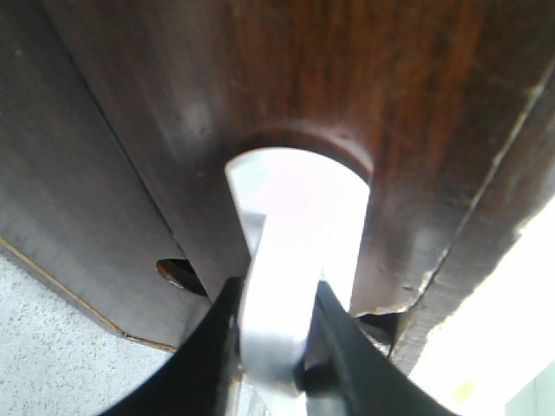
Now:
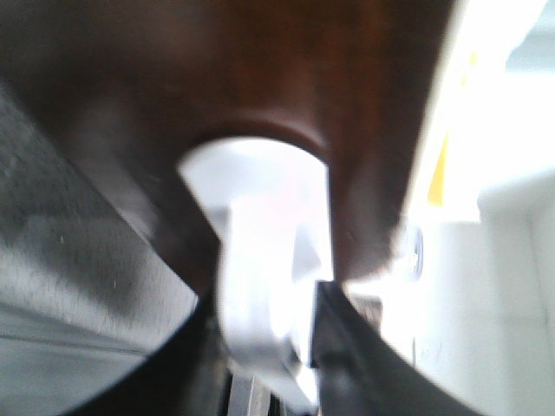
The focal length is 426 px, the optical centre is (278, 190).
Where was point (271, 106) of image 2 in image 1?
moved
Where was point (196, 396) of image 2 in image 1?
on the gripper
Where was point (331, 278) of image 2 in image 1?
moved
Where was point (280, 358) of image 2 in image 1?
moved
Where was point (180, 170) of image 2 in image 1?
moved
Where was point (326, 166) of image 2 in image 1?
moved
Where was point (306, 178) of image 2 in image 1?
moved
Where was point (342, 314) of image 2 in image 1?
on the gripper
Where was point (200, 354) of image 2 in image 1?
on the gripper
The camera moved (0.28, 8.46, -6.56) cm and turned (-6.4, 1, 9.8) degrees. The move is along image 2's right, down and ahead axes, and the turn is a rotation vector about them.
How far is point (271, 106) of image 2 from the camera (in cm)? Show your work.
Match in image 1: it moved, so can't triangulate
Estimated depth ≈ 7.7 cm
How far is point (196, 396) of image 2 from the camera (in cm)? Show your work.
Match in image 1: it moves with the camera, so can't triangulate
Estimated depth ≈ 6.4 cm
